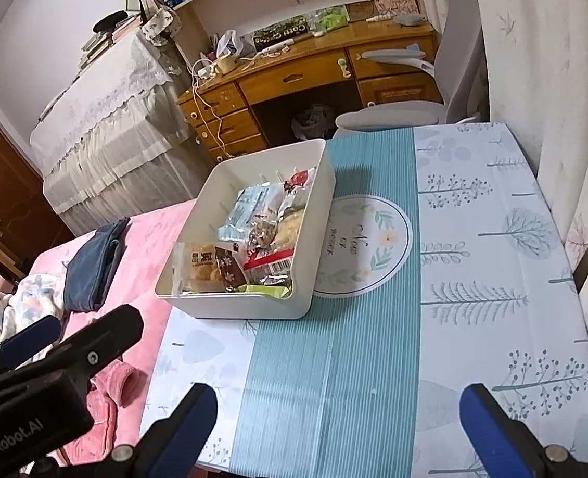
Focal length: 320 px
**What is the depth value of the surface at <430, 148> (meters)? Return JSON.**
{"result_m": 0.567}

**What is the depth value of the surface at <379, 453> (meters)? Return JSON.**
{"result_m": 0.281}

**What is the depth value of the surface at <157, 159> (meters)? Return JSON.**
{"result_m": 1.579}

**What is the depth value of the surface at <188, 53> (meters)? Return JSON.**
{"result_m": 1.457}

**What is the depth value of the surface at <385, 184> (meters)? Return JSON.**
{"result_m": 0.545}

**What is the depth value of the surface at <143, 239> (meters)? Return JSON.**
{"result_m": 1.038}

